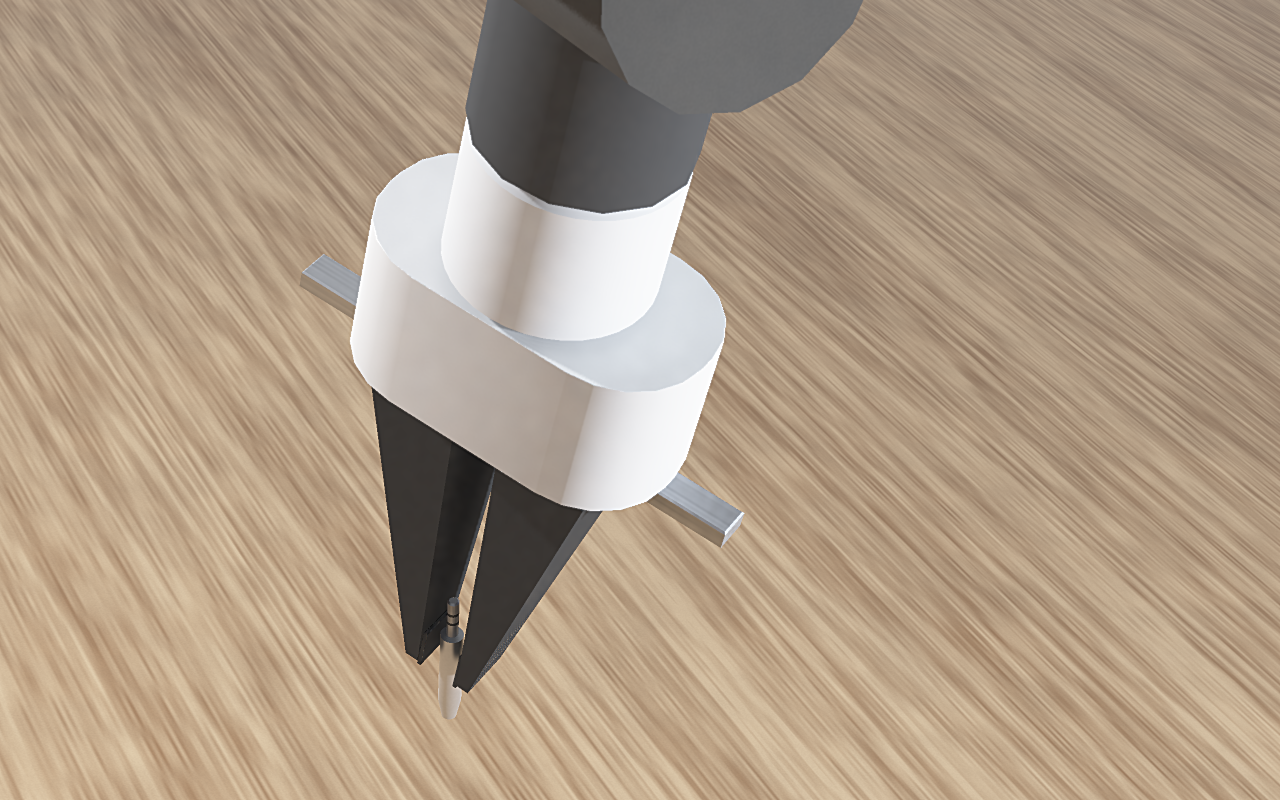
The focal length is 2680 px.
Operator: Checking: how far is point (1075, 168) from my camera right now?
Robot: The distance between the lens and point (1075, 168) is 187 cm.
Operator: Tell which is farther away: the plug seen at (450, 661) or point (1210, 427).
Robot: Of the plug seen at (450, 661) and point (1210, 427), the more remote from the camera is point (1210, 427).
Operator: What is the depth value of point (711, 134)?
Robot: Point (711, 134) is at a depth of 177 cm.
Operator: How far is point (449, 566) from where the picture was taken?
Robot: The photo places point (449, 566) at a depth of 74 cm.
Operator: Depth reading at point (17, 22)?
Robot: Point (17, 22) is at a depth of 166 cm.
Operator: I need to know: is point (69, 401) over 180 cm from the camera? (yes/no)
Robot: No
